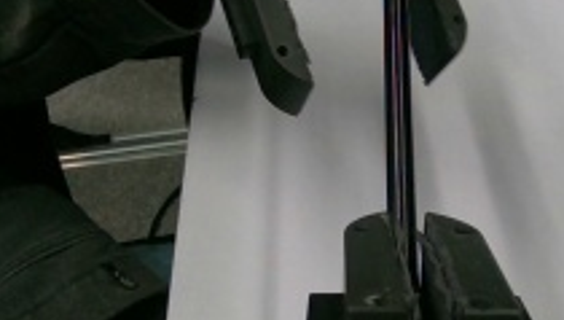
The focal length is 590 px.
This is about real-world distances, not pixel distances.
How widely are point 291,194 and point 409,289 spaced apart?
0.210 metres

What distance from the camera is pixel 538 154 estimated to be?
275 millimetres

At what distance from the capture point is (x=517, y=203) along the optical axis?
0.257 meters

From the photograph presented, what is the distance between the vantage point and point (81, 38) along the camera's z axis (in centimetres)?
32.0

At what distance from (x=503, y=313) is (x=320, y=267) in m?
0.186

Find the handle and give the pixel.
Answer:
(398, 98)

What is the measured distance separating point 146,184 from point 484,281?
1.220 metres

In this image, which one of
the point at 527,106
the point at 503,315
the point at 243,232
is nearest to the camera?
the point at 503,315

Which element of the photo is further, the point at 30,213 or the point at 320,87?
the point at 30,213

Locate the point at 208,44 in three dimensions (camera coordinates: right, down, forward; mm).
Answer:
(-46, -74, 396)

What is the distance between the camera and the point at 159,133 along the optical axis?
4.441 ft

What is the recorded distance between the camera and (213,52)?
38.8 cm

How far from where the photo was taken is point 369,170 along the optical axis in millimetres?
289

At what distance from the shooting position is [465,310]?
0.070m

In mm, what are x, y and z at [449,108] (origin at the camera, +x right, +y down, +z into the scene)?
(91, -27, 311)

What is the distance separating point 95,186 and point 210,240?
1.063 metres

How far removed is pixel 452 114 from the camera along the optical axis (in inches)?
12.08

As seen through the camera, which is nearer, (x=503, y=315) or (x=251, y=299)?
(x=503, y=315)
